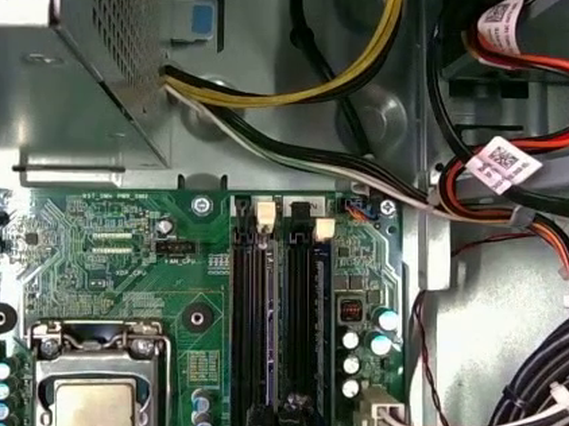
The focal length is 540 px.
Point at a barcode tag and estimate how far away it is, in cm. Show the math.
Pixel: (502, 165)
Opposite edges: (482, 149), (522, 181)
Apparent size = sqrt((522 - 482)^2 + (181 - 149)^2) = 51 px
True size: about 1.3 cm
Depth = focal length * true size / apparent size = 540 * 1.3 / 51 = 13.8 cm
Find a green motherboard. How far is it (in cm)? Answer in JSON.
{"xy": [24, 345], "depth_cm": 20.2}
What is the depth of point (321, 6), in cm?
22.5
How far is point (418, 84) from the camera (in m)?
0.22
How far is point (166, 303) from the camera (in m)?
0.21
